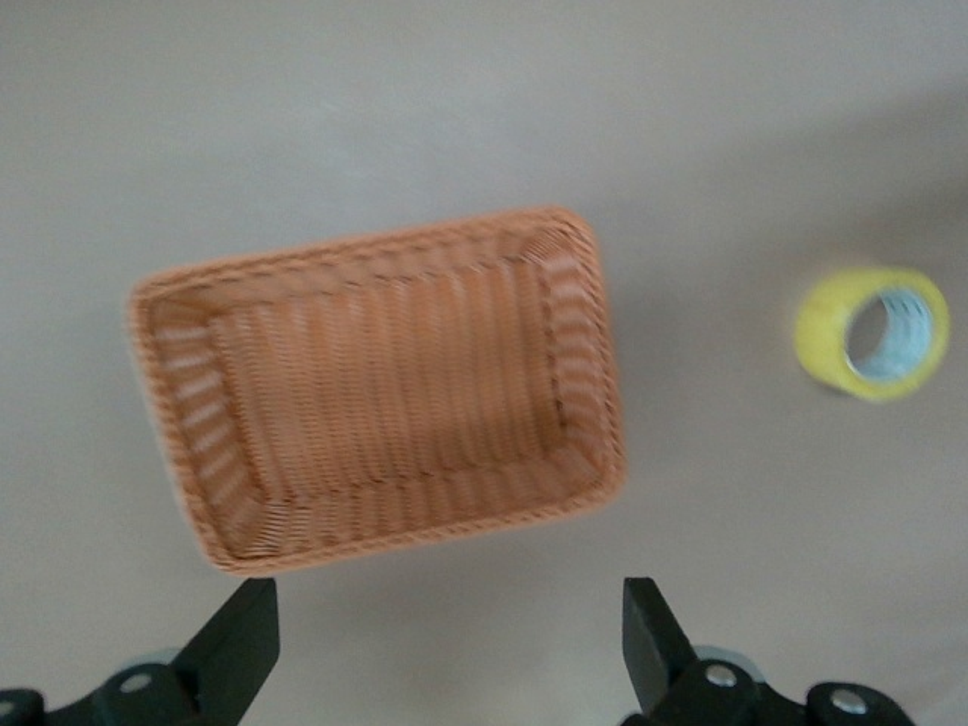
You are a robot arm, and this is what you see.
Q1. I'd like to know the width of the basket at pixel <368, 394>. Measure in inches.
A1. 9.4 inches

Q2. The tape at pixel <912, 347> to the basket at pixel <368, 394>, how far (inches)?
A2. 19.0 inches

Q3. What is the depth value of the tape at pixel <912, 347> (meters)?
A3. 0.516 meters

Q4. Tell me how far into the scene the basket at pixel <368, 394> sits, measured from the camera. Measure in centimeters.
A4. 50.3 centimeters

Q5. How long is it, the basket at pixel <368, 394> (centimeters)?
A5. 34.4 centimeters

